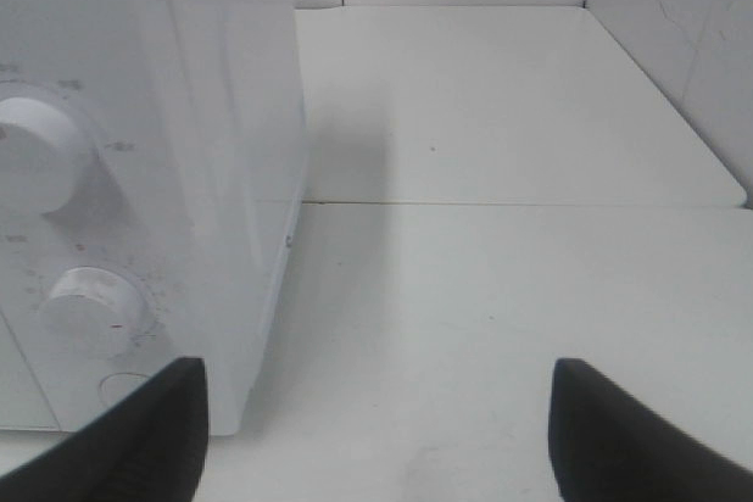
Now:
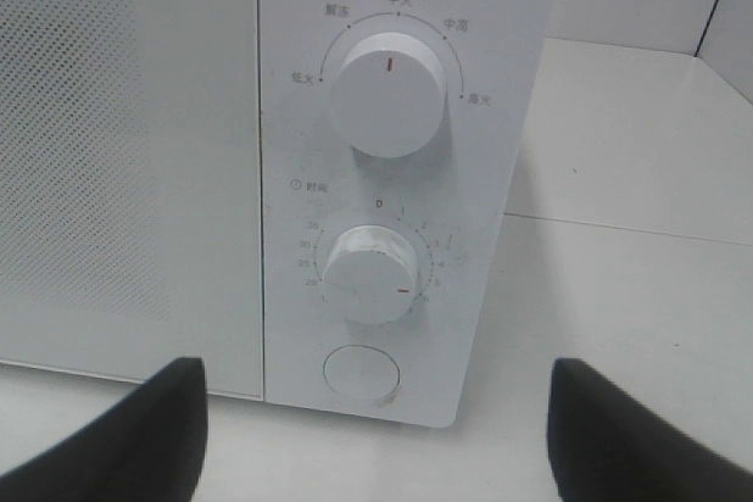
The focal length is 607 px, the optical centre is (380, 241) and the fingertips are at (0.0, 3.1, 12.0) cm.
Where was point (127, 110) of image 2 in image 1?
out of view
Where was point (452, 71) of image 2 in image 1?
[89, 124]
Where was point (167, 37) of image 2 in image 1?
out of view
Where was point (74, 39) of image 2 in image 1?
out of view
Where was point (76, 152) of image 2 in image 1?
out of view
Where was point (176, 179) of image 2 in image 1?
out of view
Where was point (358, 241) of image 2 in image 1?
[62, 287]
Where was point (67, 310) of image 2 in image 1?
out of view
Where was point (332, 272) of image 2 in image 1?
[45, 318]
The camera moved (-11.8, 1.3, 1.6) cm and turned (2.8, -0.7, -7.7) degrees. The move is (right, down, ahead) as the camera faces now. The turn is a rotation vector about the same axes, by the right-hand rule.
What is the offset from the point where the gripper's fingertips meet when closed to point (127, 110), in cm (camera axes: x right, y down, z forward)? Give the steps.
In image 1: out of view, so can't triangulate
Depth by eye ≈ 22.7 cm
Right of the camera = (x - centre x) × depth / focal length = (127 - 380) × 22.7 / 607 = -9.5 cm
Down from the camera = (y - centre y) × depth / focal length = (110 - 241) × 22.7 / 607 = -4.9 cm
Offset = (right, down, depth) - fingertips = (-9.5, -4.9, 22.7) - (0.0, 3.1, 12.0) = (-9.5, -8.0, 10.7) cm
Between the fingers? no
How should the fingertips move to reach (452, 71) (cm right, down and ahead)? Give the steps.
In image 1: (89, 124)
Lens distortion: small
With the camera's turn undone = (89, 124) rotated by (-2.8, 0.7, 7.7) degrees = (117, 118)
Shift in x = 117 - 452 = -335 px
Pixels from centre = 117 - 380 = -263 px
Depth = (focal length × move right - pixels from centre × move ahead) / shift = (607 × (-11.8) - (-263) × 1.6) / (-335) = (-7162.6 - (-420.8)) / (-335) = -6741.8 / (-335) = 20.1 cm
Right of the camera = (x - centre x) × depth / focal length = (452 - 380) × 20.1 / 607 = 2.4 cm
Down from the camera = (y - centre y) × depth / focal length = (71 - 241) × 20.1 / 607 = -5.6 cm
Offset = (right, down, depth) - fingertips = (2.4, -5.6, 20.1) - (0.0, 3.1, 12.0) = (2.4, -8.7, 8.1) cm
Between the fingers? no
